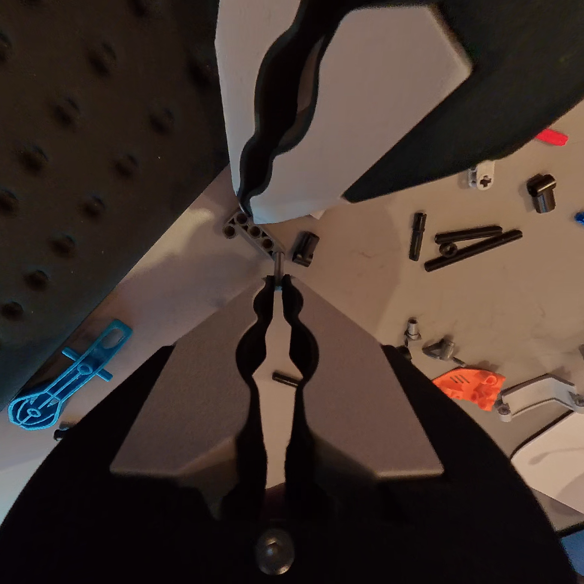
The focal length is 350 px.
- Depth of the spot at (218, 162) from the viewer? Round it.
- 14 cm
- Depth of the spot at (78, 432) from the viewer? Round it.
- 7 cm
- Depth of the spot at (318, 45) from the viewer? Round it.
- 10 cm
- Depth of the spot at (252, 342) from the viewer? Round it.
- 10 cm
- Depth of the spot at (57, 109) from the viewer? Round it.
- 12 cm
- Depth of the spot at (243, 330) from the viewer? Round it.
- 10 cm
